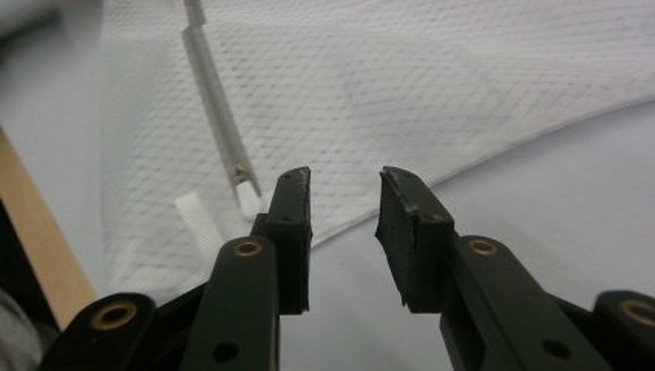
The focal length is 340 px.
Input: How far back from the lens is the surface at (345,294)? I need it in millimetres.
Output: 146 mm
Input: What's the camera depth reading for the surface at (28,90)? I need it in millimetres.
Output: 268 mm
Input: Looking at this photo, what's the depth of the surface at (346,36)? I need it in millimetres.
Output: 223 mm
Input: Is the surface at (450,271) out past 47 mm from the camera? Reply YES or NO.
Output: YES
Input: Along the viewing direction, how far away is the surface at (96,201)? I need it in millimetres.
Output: 199 mm
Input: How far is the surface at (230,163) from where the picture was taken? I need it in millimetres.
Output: 189 mm
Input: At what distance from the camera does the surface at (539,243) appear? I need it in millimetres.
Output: 142 mm
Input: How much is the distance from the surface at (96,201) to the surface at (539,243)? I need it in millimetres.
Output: 236 mm
